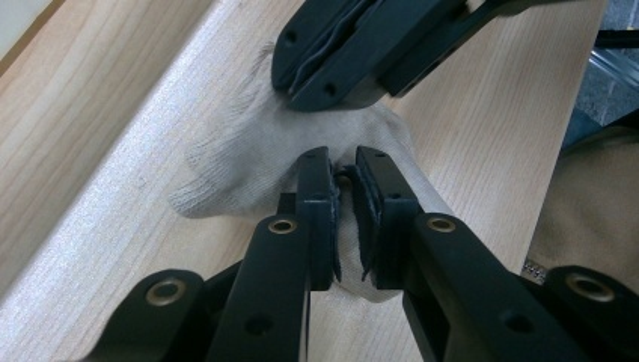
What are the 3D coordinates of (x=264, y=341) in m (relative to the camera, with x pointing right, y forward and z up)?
(-0.006, 0.036, -0.018)

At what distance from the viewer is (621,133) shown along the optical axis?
21.3 centimetres

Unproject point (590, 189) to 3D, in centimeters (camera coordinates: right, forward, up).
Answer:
(14.6, 17.4, -0.5)

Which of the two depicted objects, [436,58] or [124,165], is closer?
[436,58]

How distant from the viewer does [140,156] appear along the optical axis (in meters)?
0.117

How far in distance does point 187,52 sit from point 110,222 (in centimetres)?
6.9

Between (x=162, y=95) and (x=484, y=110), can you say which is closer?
(x=162, y=95)

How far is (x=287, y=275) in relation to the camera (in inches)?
1.80

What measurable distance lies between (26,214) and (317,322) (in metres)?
0.105

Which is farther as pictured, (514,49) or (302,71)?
(514,49)

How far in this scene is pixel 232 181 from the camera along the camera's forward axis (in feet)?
0.272

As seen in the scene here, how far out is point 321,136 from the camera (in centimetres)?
8.9

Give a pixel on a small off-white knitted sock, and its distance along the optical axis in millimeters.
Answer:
(249,162), 84 millimeters

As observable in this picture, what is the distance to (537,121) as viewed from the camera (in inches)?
6.09

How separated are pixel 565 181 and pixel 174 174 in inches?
7.88

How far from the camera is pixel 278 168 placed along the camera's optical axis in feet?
0.284

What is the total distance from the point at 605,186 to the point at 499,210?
0.259 feet

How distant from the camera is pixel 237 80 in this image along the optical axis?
12.9 cm
